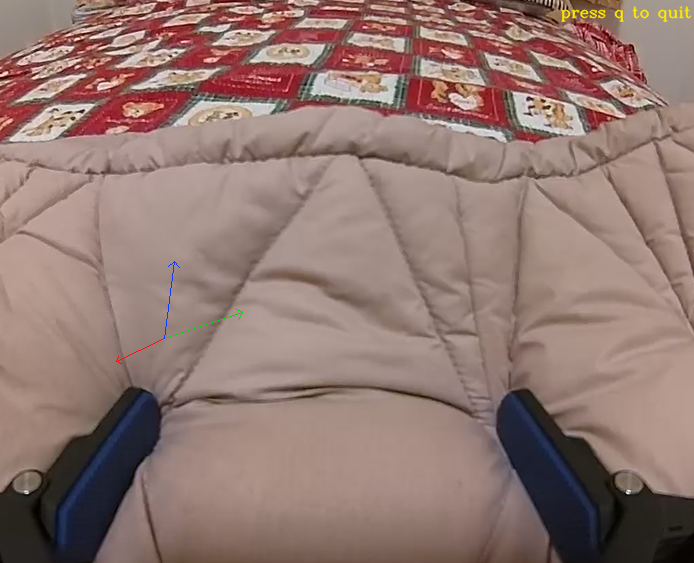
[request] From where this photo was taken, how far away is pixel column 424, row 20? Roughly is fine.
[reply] ~68 centimetres
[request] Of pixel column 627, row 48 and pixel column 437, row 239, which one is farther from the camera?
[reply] Pixel column 627, row 48
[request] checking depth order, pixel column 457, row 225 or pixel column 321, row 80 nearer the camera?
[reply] Pixel column 457, row 225
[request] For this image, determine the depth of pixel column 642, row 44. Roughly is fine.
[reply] ~122 centimetres
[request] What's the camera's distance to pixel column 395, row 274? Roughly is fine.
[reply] ~14 centimetres
